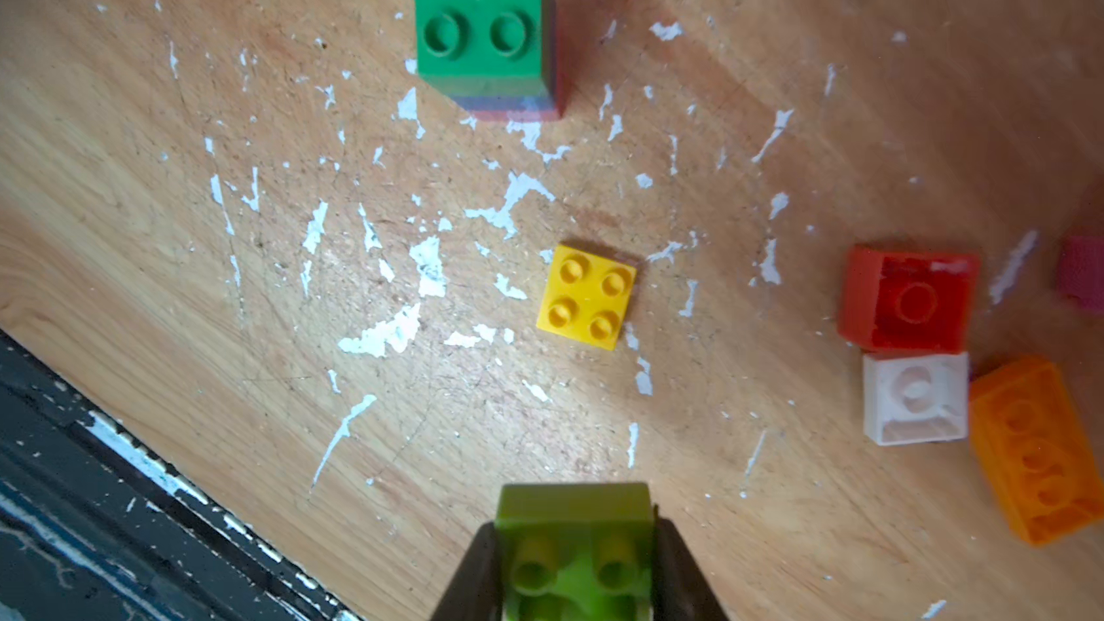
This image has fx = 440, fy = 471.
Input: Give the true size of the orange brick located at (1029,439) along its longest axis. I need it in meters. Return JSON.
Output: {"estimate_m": 0.068}
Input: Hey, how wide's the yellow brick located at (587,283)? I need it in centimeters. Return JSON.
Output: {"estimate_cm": 3.1}
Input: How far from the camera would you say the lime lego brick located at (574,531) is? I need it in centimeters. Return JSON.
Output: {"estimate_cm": 8.7}
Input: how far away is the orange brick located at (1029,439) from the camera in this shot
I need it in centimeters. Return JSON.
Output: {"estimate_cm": 16.6}
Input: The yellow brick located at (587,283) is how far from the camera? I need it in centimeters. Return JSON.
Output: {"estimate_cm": 16.7}
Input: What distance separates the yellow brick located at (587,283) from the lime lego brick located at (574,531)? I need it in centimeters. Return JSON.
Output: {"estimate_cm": 9.4}
